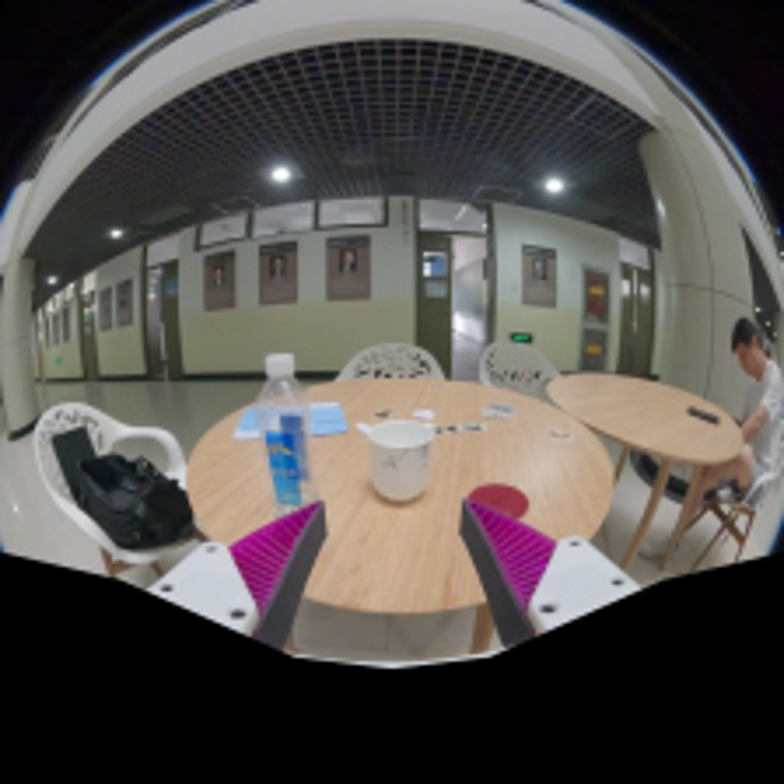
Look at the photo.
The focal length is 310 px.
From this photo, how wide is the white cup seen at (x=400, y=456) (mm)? About 75 millimeters, judging by the image.
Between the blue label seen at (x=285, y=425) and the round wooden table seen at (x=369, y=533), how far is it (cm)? I'd say 17 centimeters.
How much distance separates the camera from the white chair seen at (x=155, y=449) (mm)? It's about 2025 millimeters away.
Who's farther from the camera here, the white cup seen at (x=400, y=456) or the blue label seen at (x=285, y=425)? The white cup, I'd say.
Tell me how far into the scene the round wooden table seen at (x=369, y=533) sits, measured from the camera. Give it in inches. Maybe 14 inches.
